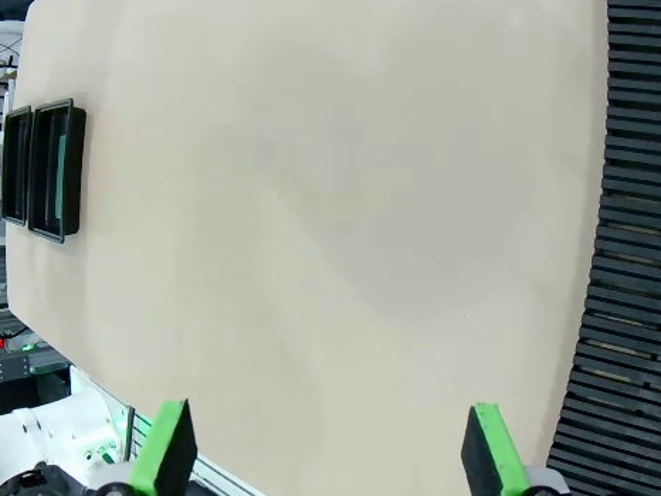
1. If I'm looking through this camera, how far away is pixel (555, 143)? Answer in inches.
10.8 inches
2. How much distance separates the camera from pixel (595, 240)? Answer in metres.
0.243 metres
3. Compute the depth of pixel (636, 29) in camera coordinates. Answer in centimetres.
21.8 centimetres
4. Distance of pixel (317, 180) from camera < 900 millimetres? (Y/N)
Y
